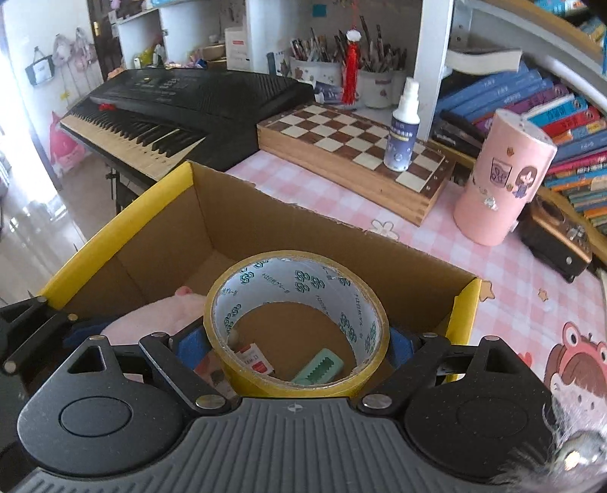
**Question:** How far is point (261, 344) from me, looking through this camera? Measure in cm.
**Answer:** 23.8 centimetres.

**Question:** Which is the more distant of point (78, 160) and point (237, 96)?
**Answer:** Looks like point (78, 160).

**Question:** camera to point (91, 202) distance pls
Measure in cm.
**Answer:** The camera is 155.2 centimetres from point (91, 202).

